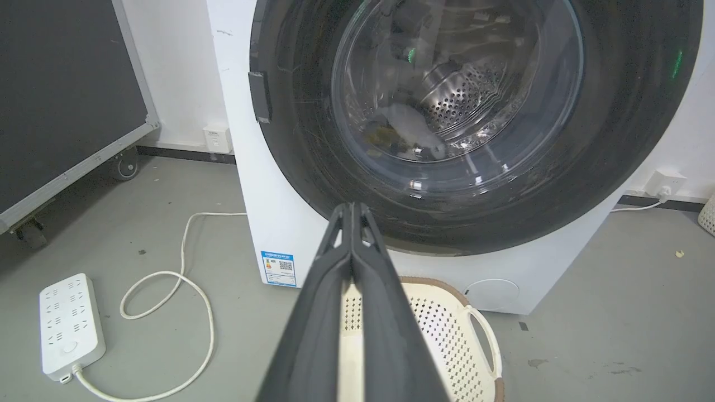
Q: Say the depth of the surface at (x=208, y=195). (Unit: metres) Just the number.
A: 0.946
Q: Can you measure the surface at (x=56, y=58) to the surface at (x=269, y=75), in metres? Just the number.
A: 0.742
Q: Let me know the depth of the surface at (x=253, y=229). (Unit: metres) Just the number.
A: 0.525
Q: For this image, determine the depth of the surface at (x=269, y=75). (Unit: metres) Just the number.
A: 0.330
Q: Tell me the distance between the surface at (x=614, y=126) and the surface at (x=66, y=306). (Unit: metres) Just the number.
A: 1.014
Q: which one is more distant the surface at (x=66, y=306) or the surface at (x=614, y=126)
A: surface at (x=66, y=306)
